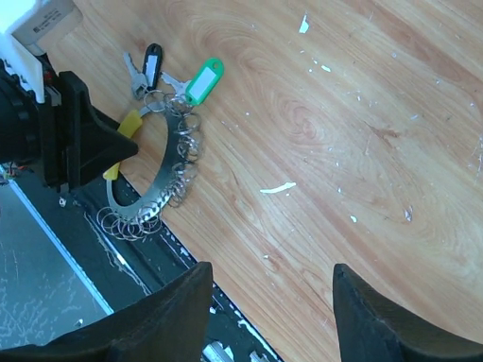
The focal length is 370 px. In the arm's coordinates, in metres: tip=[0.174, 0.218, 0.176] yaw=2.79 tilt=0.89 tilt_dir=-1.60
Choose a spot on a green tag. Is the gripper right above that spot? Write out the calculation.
Green tag: at (209, 76)
Spot straight below the gripper: (351, 240)
Error right in the picture ≈ -0.133 m
Error up in the picture ≈ 0.148 m
Picture right, in the arm's axes = (cos(yaw), sin(yaw)) = (cos(2.79), sin(2.79)) = (-0.939, 0.344)
Picture up, in the arm's axes = (-sin(yaw), cos(yaw)) = (-0.344, -0.939)
Move = error right · picture right + error up · picture up = -0.133 · (-0.939, 0.344) + 0.148 · (-0.344, -0.939) = (0.074, -0.185) m
New position = tip + move = (0.174, 0.218) + (0.074, -0.185) = (0.248, 0.033) m
Distance to move = √(0.074² + (-0.185)²) = 0.199 m
Lined up (within 0.02 m)? 0.199 ≥ 0.02, so no
